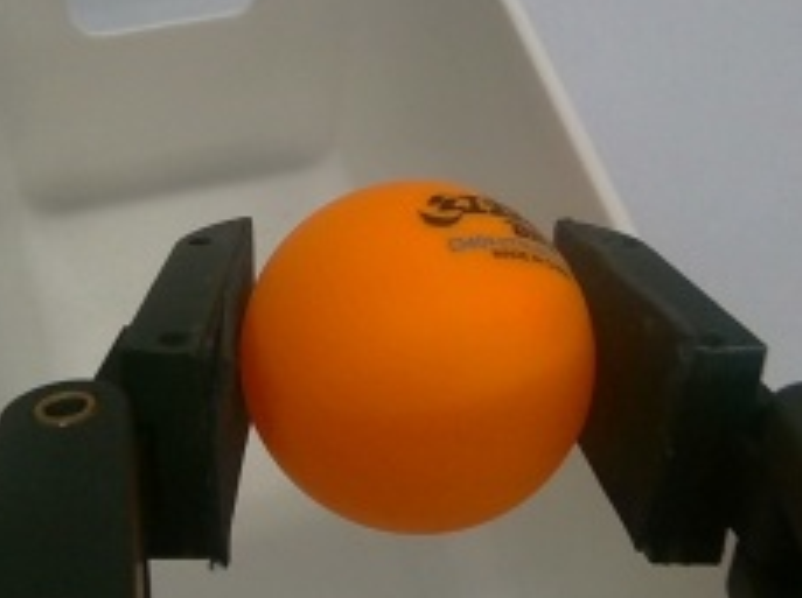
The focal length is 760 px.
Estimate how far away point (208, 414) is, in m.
0.076
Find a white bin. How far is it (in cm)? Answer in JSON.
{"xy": [197, 36], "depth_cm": 17.4}
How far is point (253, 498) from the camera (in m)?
0.190
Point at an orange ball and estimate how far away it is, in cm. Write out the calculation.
Position in the image: (415, 358)
Endpoints: (243, 356), (593, 356)
Size in pixels = 593 − 243 = 350 px
Real size ≈ 4.0 cm
Distance from the camera = focal length × real size / size in pixels = 760 × 4.0 / 350 = 8.7 cm
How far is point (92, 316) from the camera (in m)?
0.200
